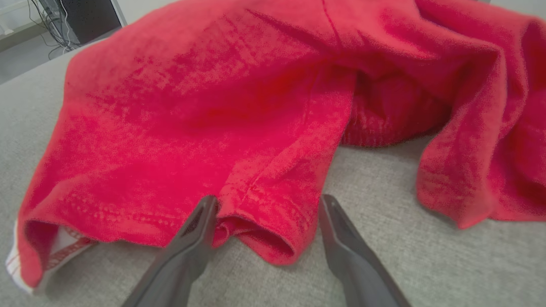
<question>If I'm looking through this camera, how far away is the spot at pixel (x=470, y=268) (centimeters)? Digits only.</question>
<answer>8.8</answer>
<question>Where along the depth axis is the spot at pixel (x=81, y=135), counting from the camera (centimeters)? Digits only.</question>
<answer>13.5</answer>
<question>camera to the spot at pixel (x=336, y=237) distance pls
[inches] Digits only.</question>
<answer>3.1</answer>
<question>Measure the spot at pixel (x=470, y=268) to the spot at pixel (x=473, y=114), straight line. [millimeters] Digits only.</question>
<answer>55</answer>
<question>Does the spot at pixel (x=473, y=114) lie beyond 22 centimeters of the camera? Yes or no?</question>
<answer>no</answer>
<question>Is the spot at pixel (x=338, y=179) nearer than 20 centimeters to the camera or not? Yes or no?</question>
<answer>yes</answer>
